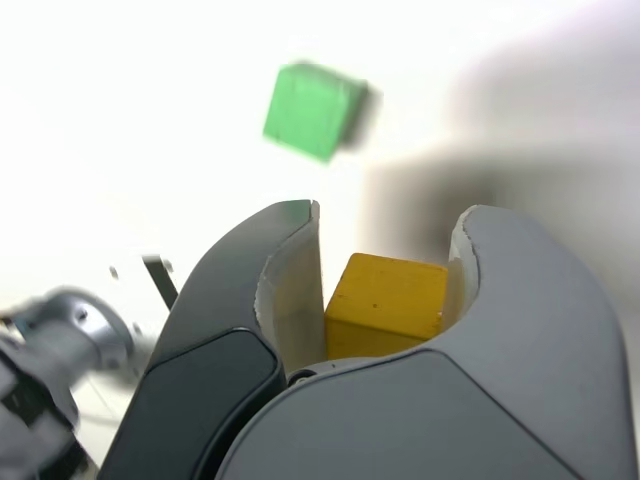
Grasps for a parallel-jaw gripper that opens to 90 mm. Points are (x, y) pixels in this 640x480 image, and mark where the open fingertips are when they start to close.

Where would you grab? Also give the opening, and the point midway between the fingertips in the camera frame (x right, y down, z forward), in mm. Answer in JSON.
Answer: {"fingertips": [[272, 82], [373, 125]], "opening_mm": 63, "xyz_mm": [3, -78, 221]}

